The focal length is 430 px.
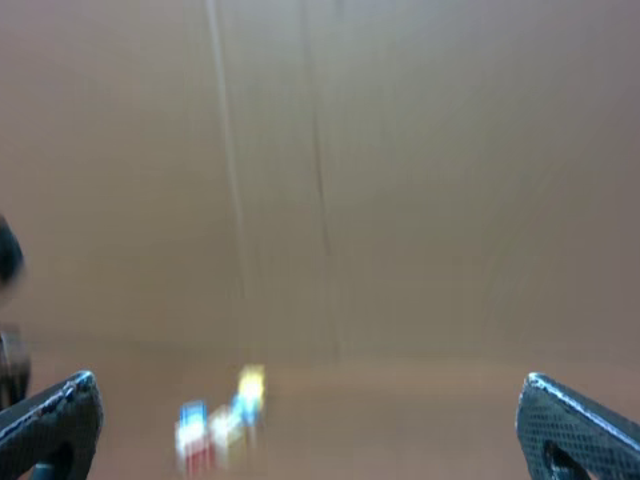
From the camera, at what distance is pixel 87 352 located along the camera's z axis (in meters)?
0.818

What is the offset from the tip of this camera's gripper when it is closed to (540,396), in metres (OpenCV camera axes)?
(0.047, -0.003, -0.007)

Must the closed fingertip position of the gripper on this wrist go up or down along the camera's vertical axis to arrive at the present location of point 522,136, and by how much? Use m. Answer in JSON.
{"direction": "up", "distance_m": 0.165}

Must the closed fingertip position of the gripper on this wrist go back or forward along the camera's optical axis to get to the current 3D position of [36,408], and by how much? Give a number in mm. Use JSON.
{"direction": "back", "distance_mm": 22}

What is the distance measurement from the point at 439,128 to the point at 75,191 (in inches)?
24.83

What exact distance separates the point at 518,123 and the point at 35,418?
588 millimetres

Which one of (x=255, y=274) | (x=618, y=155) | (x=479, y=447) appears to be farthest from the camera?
(x=255, y=274)

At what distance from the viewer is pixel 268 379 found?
639mm

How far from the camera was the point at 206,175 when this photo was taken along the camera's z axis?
681mm

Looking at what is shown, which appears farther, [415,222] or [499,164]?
[415,222]

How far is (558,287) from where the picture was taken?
571 mm

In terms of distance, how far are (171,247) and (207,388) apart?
242 millimetres

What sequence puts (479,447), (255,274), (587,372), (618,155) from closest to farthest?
1. (479,447)
2. (618,155)
3. (587,372)
4. (255,274)

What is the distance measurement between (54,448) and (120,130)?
2.391ft

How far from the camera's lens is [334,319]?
0.664 metres

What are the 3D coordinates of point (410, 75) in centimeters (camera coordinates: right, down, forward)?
(11.8, -21.7, 57.1)

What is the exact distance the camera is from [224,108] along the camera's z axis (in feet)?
2.138

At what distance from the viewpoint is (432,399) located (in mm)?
542

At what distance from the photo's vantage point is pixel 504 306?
59.3 centimetres

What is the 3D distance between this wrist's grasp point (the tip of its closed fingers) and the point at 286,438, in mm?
447

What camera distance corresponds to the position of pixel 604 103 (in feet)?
1.701

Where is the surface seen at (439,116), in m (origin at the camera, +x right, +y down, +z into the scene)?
(0.156, -0.162, 0.571)

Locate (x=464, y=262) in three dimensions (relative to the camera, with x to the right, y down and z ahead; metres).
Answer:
(0.197, 0.030, 0.597)

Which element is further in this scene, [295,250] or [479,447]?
[295,250]

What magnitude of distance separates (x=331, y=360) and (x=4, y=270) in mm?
449

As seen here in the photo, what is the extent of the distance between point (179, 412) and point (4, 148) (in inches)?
24.42

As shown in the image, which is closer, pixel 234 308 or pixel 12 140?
pixel 234 308
